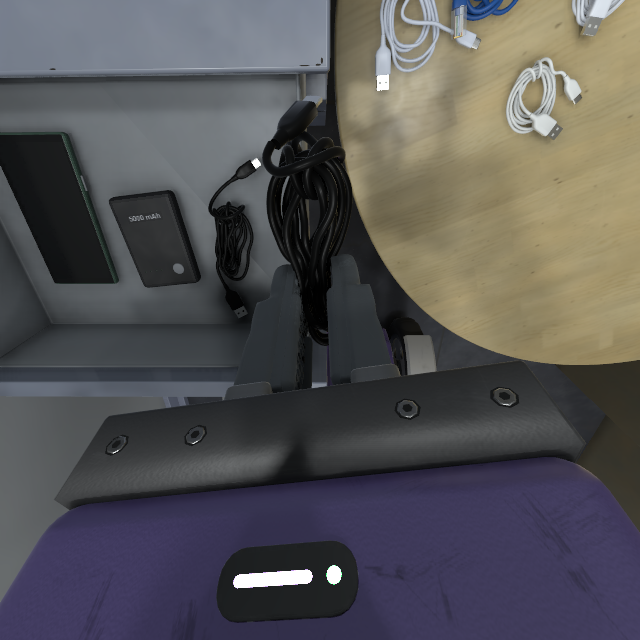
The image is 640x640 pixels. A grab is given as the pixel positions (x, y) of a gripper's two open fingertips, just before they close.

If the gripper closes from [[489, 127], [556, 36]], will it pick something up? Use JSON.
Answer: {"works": false, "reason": "slips"}

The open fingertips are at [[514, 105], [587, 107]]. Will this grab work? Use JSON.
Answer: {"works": false, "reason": "slips"}

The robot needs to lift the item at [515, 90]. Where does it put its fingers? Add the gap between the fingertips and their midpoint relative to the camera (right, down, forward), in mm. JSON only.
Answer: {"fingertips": [[533, 146], [538, 48]], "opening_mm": 88, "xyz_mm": [228, -231, 331]}

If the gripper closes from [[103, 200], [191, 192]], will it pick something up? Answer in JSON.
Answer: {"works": false, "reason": "off_balance"}

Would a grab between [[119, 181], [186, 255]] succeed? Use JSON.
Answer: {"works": false, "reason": "finger_hits_object"}

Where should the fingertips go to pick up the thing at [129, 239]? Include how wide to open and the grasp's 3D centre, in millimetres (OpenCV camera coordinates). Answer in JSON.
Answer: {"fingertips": [[121, 244], [200, 235]], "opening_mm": 86, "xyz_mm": [-169, -85, 334]}

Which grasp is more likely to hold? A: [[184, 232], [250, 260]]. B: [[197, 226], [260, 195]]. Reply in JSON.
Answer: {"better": "B", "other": "slips"}

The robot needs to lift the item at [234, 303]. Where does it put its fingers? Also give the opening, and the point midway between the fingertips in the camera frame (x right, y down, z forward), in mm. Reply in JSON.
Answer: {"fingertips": [[194, 217], [270, 264]], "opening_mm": 89, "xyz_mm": [-91, -83, 334]}

